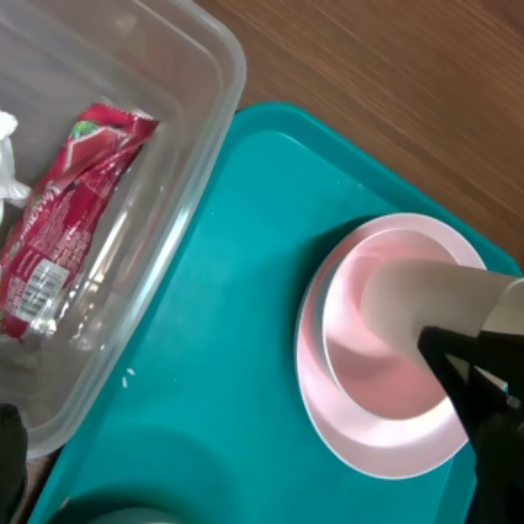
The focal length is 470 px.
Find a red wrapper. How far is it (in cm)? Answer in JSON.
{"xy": [40, 259], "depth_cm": 24.2}
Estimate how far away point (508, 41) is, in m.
0.416
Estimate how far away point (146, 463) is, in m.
0.279
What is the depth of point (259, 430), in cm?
31.0
